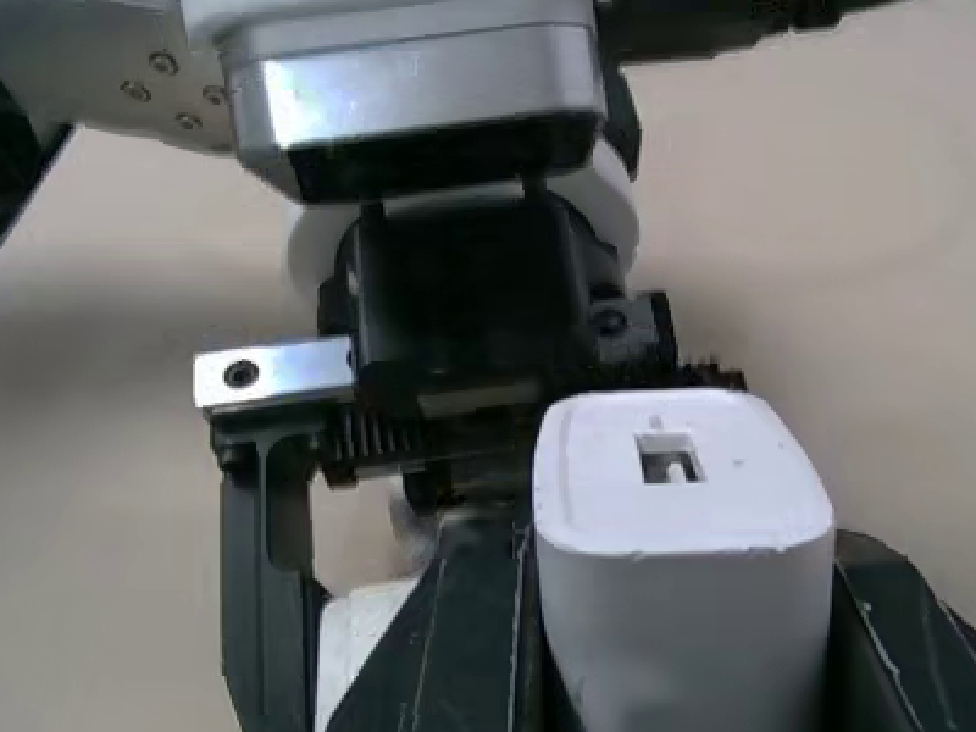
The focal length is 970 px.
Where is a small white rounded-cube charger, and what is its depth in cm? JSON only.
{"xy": [681, 591], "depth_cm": 6.6}
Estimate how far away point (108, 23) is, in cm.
19.6
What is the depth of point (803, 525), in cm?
6.9
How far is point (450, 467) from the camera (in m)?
0.169
